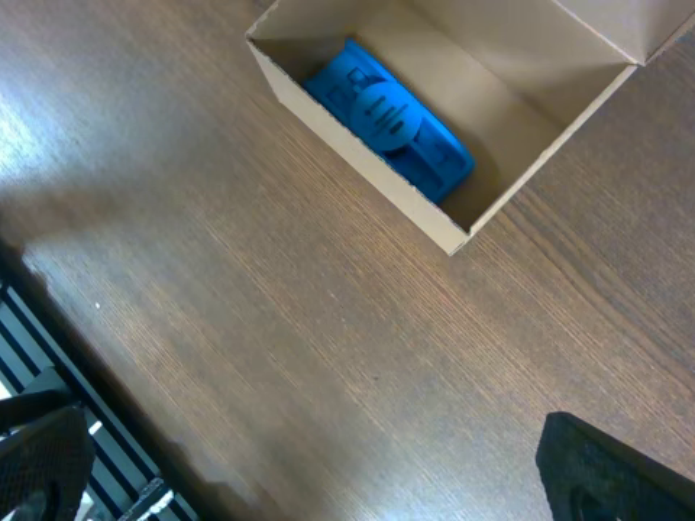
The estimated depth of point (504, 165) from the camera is 0.373 m.
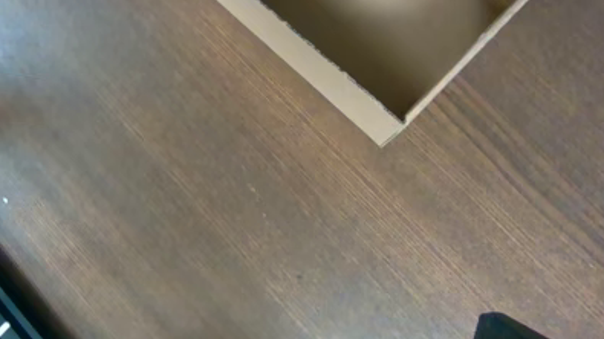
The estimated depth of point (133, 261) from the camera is 0.372 m.
